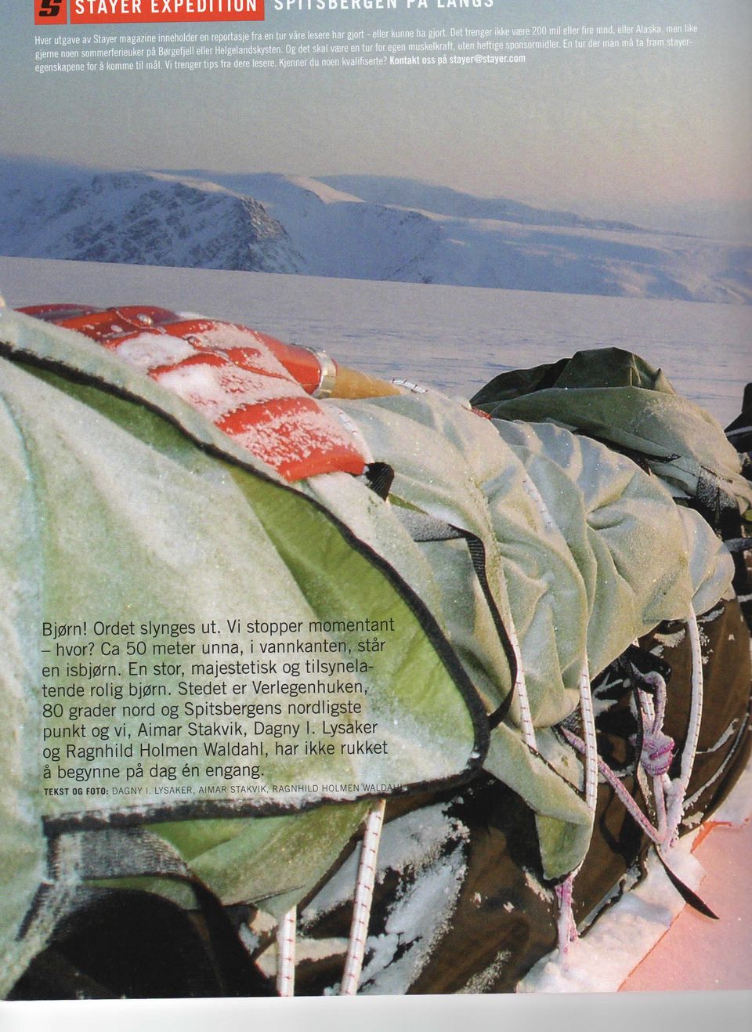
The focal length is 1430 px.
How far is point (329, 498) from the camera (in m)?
1.129
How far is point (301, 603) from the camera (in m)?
1.129
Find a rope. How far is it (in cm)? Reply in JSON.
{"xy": [591, 802], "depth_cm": 130.1}
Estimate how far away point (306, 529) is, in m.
1.119
